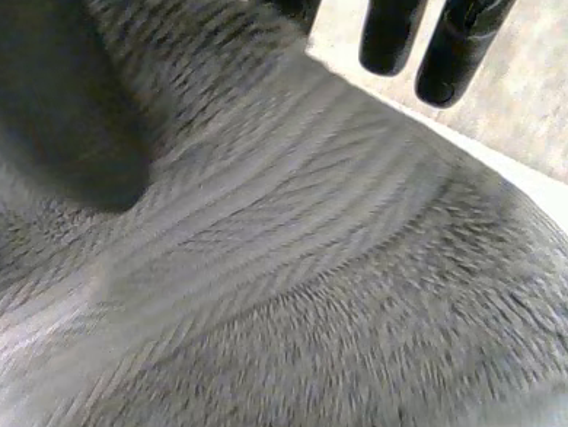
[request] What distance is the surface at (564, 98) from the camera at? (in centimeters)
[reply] Approx. 61.5 cm.
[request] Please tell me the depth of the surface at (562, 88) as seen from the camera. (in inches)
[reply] Approx. 24.2 in.
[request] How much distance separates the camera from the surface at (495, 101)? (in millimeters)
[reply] Approx. 654 mm.
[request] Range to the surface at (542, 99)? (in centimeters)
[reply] Approx. 62.7 cm.
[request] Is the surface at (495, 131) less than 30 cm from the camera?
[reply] No.
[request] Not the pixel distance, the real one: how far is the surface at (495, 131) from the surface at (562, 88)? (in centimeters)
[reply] Approx. 7.6 cm.
